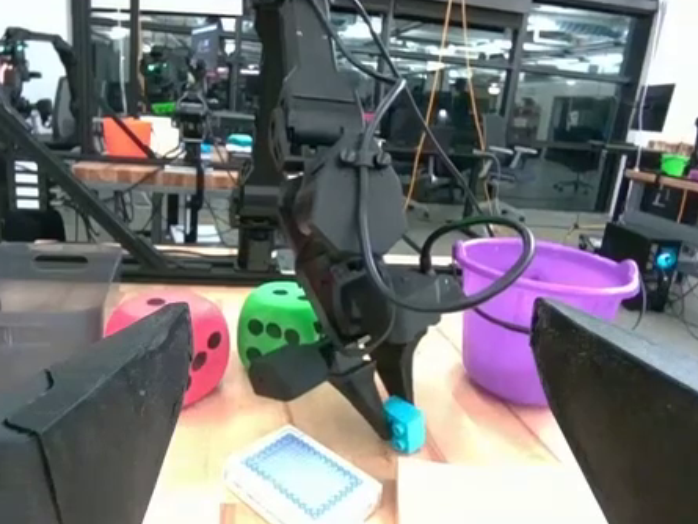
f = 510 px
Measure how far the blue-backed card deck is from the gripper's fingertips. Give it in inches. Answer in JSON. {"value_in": 10.6}
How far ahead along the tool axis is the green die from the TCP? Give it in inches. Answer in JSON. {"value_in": 12.4}
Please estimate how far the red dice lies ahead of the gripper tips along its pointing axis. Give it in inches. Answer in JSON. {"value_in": 11.5}
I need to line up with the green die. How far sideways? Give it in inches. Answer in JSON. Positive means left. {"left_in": 1.9}
